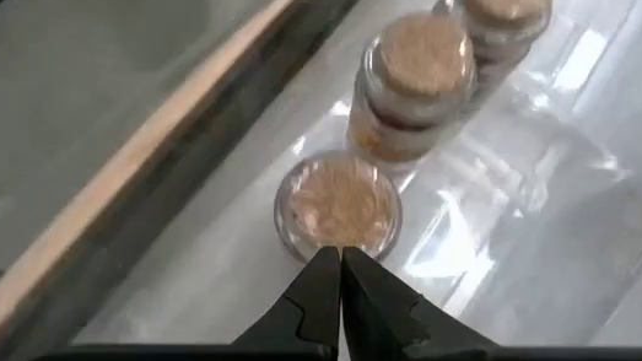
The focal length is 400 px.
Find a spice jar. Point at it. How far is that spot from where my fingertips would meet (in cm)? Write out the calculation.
Where the fingertips would meet: at (342, 267), depth: about 11.0 cm
Spice jar: at (416, 73), depth: about 12.3 cm
Ahead = object depth - fingertip depth = 12.3 - 11.0 = 1.3 cm
Right of the fingertips: about 2.4 cm
Down from the fingertips: about -5.8 cm
Distance = sqrt(ahead^2 + right^2 + down^2) = sqrt(1.3^2 + 2.4^2 + (-5.8)^2) = 6.4 cm
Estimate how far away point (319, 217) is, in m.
0.111
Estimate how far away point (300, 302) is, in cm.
7.2
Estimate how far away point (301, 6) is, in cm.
19.2
